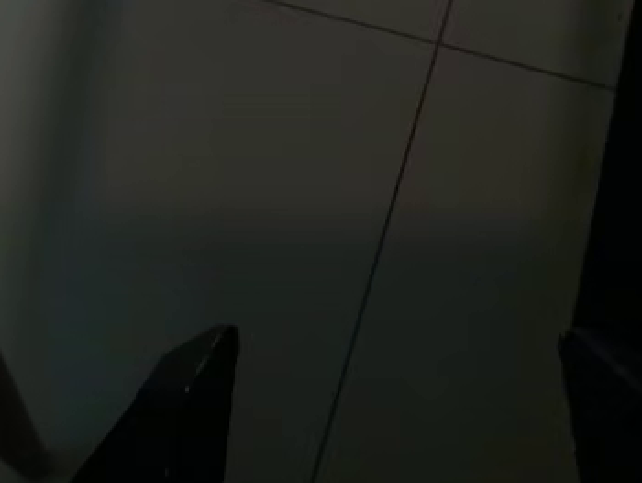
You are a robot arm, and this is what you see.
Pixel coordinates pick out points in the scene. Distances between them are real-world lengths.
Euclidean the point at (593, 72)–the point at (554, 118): 7.7 cm.
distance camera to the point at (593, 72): 86.9 cm.
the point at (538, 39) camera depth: 88.2 cm.
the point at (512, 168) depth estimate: 83.0 cm.
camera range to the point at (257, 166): 83.2 cm.
